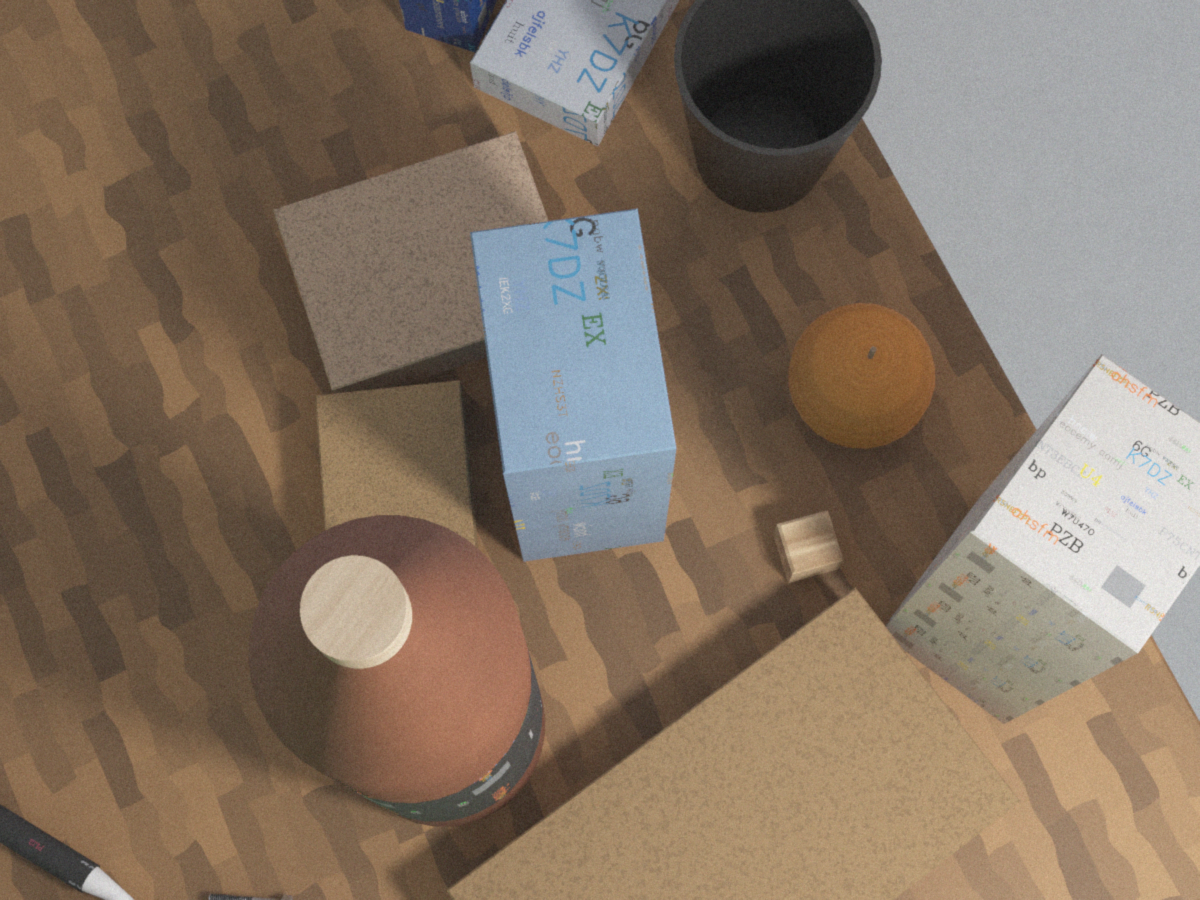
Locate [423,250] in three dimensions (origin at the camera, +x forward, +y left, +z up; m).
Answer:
(0.863, 0.080, 0.090)

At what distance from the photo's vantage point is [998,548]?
2.075ft

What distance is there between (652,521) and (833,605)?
85 mm

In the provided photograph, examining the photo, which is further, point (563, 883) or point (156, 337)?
point (156, 337)

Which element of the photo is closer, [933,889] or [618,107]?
[933,889]

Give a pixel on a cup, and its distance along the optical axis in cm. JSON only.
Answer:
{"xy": [773, 92], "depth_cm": 90.5}

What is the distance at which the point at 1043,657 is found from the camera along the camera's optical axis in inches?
27.72

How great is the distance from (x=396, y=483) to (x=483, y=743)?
0.25m

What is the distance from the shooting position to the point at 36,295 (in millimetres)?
888

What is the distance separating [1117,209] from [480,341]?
2.955 ft

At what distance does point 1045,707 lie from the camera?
83.9 cm

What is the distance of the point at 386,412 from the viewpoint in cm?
84.6

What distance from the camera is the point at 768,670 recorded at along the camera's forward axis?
805mm

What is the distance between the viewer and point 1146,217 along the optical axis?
1594 millimetres

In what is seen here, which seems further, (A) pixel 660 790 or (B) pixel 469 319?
(B) pixel 469 319

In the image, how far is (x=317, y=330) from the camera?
0.85m

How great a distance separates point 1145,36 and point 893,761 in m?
1.03

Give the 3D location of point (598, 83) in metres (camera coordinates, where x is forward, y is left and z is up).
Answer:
(0.883, 0.001, 0.170)
